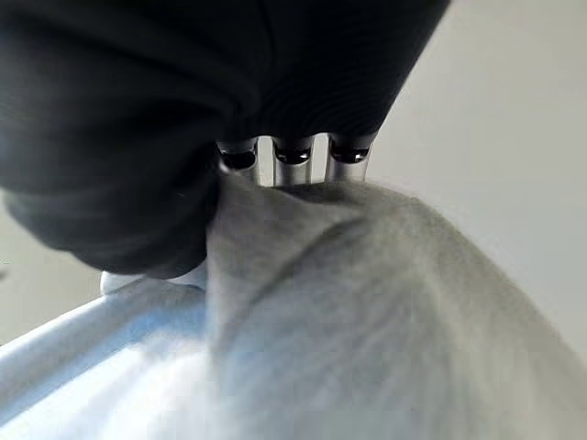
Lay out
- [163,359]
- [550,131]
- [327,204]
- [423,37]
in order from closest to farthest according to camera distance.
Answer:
[423,37], [327,204], [163,359], [550,131]

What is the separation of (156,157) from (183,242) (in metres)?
0.04

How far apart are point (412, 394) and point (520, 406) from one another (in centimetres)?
4.1

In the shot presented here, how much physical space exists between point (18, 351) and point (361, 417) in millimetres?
193

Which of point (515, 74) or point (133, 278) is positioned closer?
point (133, 278)

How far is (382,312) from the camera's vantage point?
0.10 m

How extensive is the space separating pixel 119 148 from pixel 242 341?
0.07 metres

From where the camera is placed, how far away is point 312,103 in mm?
82

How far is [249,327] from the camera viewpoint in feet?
0.32

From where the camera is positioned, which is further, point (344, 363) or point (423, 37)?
point (344, 363)

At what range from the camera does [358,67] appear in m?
0.07

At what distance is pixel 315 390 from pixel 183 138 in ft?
0.26

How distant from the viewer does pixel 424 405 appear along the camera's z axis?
8.3cm

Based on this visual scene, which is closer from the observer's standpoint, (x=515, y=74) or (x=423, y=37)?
(x=423, y=37)

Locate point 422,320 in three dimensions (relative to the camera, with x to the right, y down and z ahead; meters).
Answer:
(0.048, 0.029, 0.097)

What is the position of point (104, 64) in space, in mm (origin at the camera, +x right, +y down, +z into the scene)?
(-30, -29, 50)

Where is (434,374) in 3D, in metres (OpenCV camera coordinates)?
(0.047, 0.042, 0.088)

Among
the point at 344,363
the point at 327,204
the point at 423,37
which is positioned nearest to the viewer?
the point at 423,37

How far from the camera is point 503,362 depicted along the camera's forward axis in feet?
0.33

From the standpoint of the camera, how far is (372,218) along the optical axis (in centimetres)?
11.4

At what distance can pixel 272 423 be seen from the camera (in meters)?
0.08

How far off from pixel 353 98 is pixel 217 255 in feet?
0.23

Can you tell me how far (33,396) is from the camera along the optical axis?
16.5 centimetres
